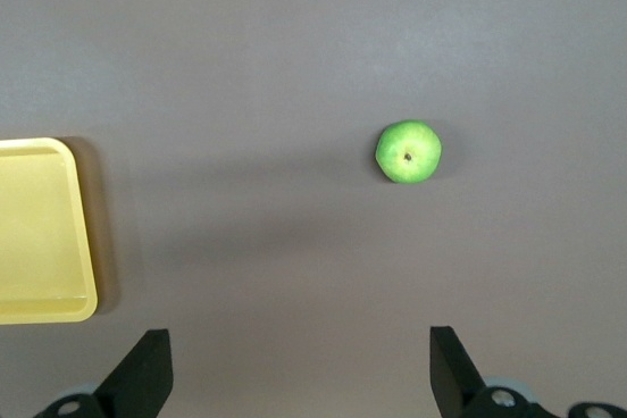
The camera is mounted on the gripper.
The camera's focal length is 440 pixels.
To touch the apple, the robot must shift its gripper 10.7 cm right, 5.3 cm up and 35.8 cm forward.
